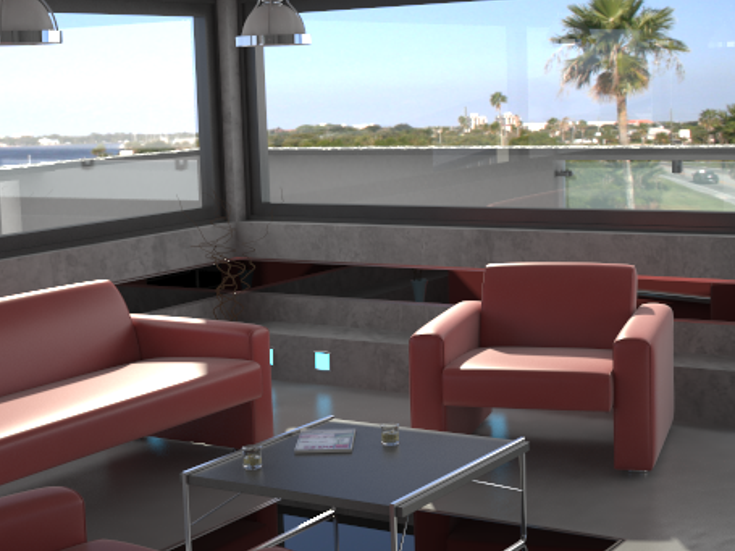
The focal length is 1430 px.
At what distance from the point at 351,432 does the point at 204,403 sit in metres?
1.07

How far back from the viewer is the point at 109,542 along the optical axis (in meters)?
4.38

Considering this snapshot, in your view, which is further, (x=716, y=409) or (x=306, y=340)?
(x=306, y=340)

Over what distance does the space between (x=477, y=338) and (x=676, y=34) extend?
2116 mm

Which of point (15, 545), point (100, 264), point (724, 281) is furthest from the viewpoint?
point (100, 264)

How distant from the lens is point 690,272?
8018 millimetres

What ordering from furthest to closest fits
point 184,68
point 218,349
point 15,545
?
point 184,68, point 218,349, point 15,545

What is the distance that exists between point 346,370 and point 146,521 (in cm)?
278

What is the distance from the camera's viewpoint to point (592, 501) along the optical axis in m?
6.36

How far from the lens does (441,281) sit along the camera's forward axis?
8.89 m

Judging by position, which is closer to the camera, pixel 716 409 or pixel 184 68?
pixel 716 409

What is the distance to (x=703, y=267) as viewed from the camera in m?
7.98

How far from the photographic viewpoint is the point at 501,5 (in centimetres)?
863

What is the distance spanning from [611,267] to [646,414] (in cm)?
109

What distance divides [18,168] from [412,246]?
2.45 m

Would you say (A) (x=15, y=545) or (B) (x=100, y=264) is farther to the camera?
(B) (x=100, y=264)

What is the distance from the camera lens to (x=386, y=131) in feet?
30.1

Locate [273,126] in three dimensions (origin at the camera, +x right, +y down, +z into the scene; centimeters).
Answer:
(-63, -100, 965)

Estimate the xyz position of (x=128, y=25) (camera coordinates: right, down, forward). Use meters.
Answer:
(-1.49, -1.56, 8.92)

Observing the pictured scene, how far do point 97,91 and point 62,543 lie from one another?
4.83 metres

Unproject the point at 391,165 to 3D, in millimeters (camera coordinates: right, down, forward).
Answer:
(156, -706, 9199)

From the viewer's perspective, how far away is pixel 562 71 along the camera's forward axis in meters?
8.48

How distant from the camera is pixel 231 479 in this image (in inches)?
211
